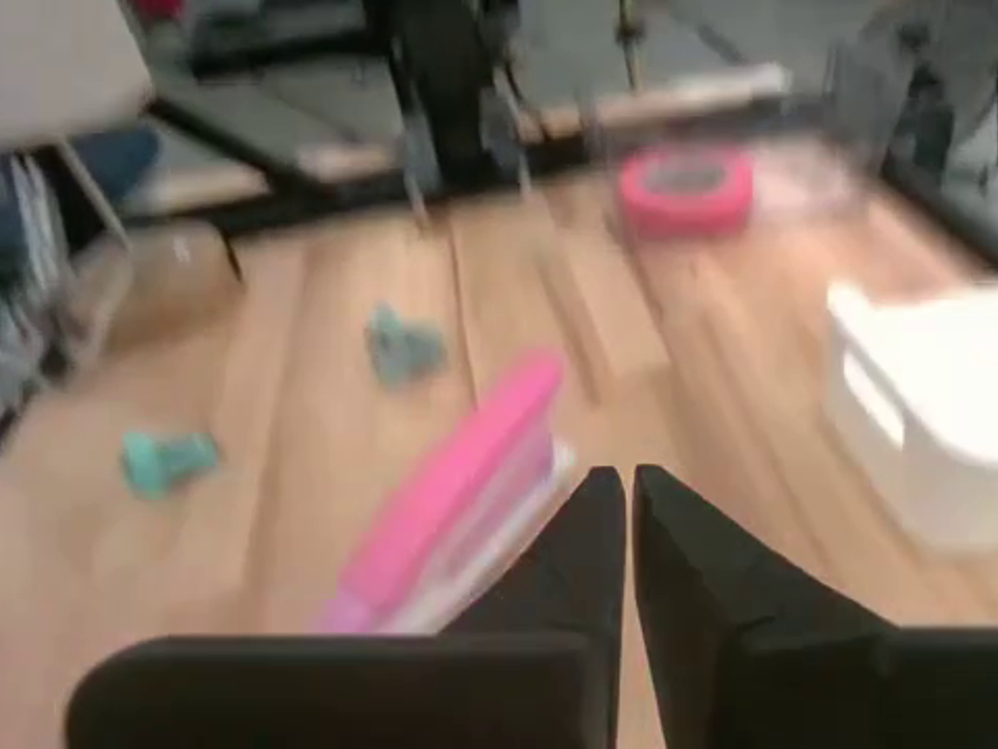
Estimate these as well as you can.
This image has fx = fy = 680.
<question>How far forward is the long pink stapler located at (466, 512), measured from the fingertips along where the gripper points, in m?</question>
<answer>0.180</answer>
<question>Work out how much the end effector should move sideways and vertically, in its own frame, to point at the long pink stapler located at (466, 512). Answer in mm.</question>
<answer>57 left; 115 down</answer>
